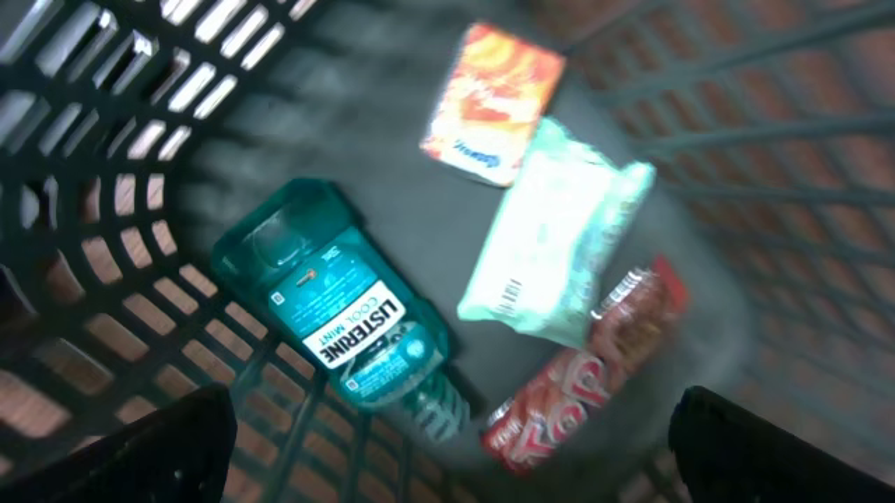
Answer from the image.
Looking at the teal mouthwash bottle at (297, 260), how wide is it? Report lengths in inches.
Approx. 2.6 inches
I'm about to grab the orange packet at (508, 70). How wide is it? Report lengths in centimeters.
Approx. 5.5 centimeters
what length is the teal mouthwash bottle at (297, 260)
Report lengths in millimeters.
Approx. 175 millimeters
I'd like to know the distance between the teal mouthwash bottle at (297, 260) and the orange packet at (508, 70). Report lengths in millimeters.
Approx. 155 millimeters
